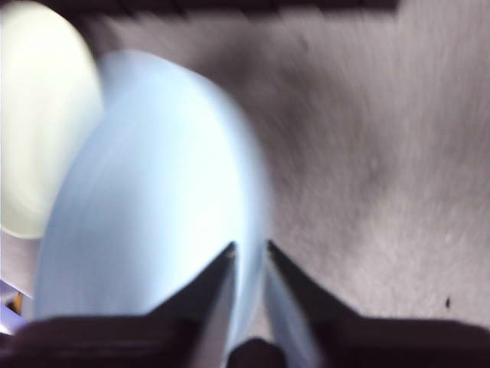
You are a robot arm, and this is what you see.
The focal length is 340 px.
<question>Sharing only one half of the picture, left or right, which half would mostly leave out the blue plate at (154, 192)? Format: JSON</question>
<answer>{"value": "right"}</answer>
<question>Sliding the green plate at (38, 115) straight sideways out of the frame, which way is the shorter trip, left or right? Format: JSON</question>
<answer>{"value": "left"}</answer>
